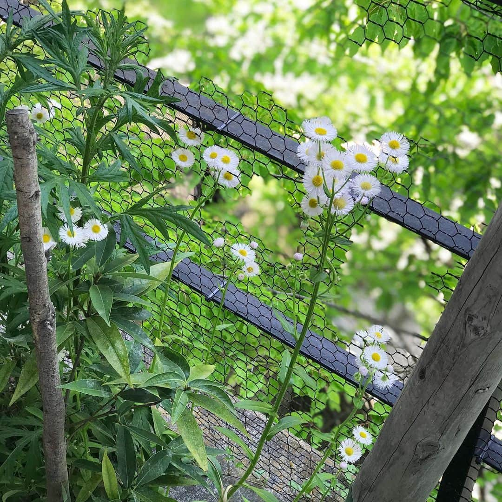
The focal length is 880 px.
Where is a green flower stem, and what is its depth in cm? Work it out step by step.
Location: (173, 260)
Endpoints: (156, 337), (215, 184)
Size in the image = √((215 − 156)² + (337 − 184)²) = 164 px
True size ≈ 12.8 cm
Depth = focal length × true size / size in the image = 880 × 12.8 / 164 = 68.7 cm
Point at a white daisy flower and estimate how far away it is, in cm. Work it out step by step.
Location: (319, 129)
Endpoints: (301, 125), (336, 133)
Size in the image = √((336 − 301)² + (133 − 125)²) = 36 px
True size ≈ 2.3 cm
Depth = focal length × true size / size in the image = 880 × 2.3 / 36 = 56.2 cm
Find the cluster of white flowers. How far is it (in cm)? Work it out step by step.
Location: (344, 168)
Endpoints: (303, 177), (409, 149)
Size in the image = √((409 − 303)² + (177 − 149)²) = 110 px
True size ≈ 7.2 cm
Depth = focal length × true size / size in the image = 880 × 7.2 / 110 = 57.6 cm
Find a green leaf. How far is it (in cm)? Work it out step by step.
Location: (110, 345)
Endpoints: (92, 317), (131, 384)
Size in the image = √((131 − 92)² + (384 − 317)²) = 78 px
True size ≈ 5.6 cm
Depth = focal length × true size / size in the image = 880 × 5.6 / 78 = 63.2 cm
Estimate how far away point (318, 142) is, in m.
0.575
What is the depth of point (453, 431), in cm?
63.7
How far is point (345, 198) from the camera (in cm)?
58.4
